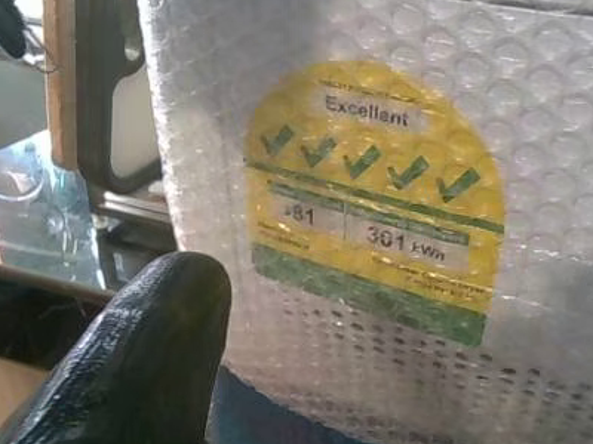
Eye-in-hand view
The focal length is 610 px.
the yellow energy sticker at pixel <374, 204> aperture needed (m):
0.083
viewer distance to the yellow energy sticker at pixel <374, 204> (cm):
17.9
